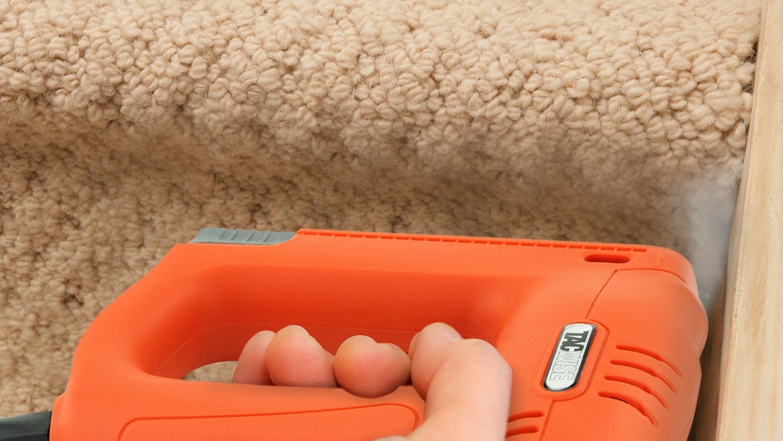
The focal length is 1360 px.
Ignore everything else; how wide is the metal nameplate badge at pixel (x=569, y=356)?

0.9 cm

Length of the metal nameplate badge at pixel (x=569, y=356)?

2.2 cm

camera to the metal nameplate badge at pixel (x=569, y=356) distance pls

40.0 cm

